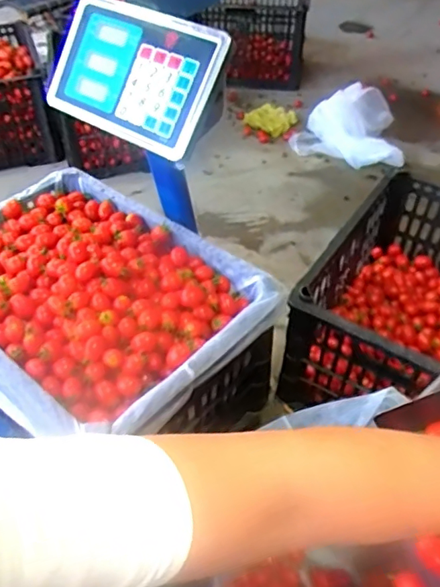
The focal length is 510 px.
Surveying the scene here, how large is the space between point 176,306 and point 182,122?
0.762 ft

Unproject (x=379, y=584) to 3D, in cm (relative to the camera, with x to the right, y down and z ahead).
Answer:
(22.0, 40.2, 72.1)

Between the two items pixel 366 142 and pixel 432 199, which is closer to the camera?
pixel 432 199

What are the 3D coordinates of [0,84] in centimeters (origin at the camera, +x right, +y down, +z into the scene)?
(-62.2, -59.3, 143.3)

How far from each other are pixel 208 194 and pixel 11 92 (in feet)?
2.065

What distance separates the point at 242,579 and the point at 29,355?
17.17 inches

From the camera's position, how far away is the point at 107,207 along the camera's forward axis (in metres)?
0.847

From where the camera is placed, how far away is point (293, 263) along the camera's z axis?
1.301 m

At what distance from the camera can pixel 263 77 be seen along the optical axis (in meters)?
2.047

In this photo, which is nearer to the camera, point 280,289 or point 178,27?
point 178,27

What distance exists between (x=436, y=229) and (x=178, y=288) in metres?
0.668

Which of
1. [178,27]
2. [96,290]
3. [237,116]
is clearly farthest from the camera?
[237,116]

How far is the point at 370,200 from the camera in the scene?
0.970 meters

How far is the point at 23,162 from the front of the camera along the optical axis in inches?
63.41

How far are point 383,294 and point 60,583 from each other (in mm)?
932

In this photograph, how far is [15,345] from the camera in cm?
62.6

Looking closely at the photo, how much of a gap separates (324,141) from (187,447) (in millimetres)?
1560

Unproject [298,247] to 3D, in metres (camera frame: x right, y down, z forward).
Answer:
(0.203, -0.120, 1.333)

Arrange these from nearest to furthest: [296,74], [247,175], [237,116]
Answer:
[247,175]
[237,116]
[296,74]

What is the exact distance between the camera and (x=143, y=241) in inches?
30.51

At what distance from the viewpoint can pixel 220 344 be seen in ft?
2.027

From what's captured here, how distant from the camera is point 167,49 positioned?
23.56 inches

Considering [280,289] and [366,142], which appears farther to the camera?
[366,142]
